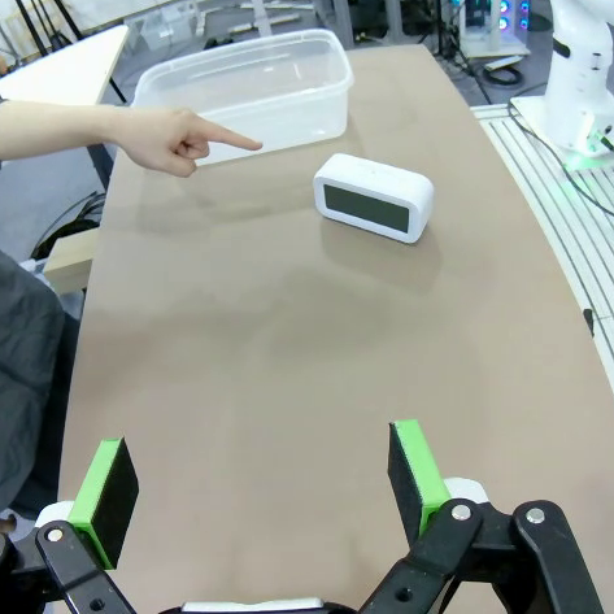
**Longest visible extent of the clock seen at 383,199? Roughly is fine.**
~140mm

